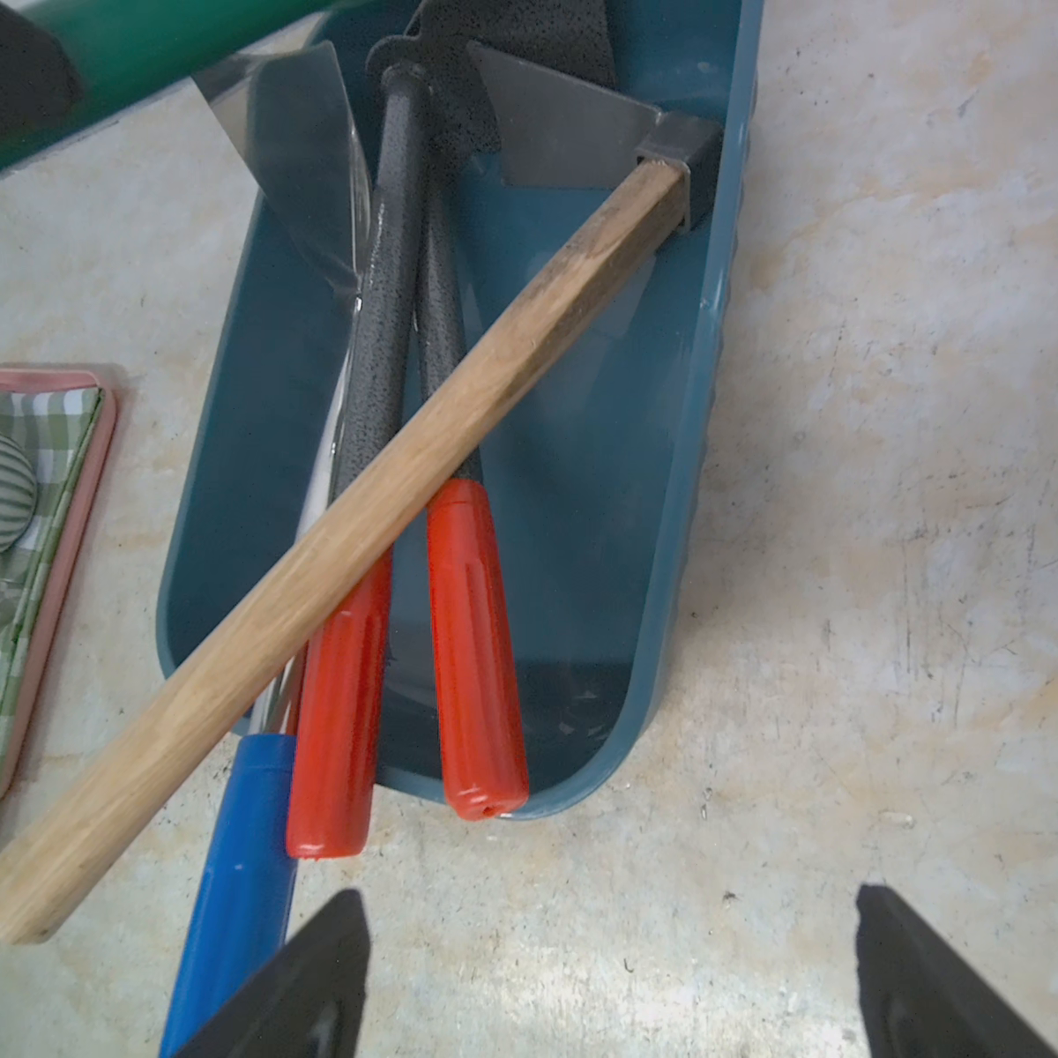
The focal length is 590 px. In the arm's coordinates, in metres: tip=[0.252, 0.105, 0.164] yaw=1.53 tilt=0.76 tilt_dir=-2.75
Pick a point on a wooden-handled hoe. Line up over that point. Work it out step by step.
Wooden-handled hoe: pixel (330, 548)
Spot straight below the gripper: (763, 778)
Gap right in the picture ≈ -0.114 m
Gap up in the picture ≈ 0.070 m
Picture right, in the arm's axes = (cos(yaw), sin(yaw)) = (cos(1.53), sin(1.53)) = (0.041, 0.999)
Picture up, in the arm's axes = (-sin(yaw), cos(yaw)) = (-0.999, 0.041)
Move = gap right · picture right + gap up · picture up = -0.114 · (0.041, 0.999) + 0.070 · (-0.999, 0.041) = (-0.075, -0.111) m
Target = tip + move = (0.252, 0.105) + (-0.075, -0.111) = (0.177, -0.006) m
Length of the move = √((-0.075)² + (-0.111)²) = 0.134 m
Lined up to begin with (within 0.02 m)? 0.134 ≥ 0.02, so no
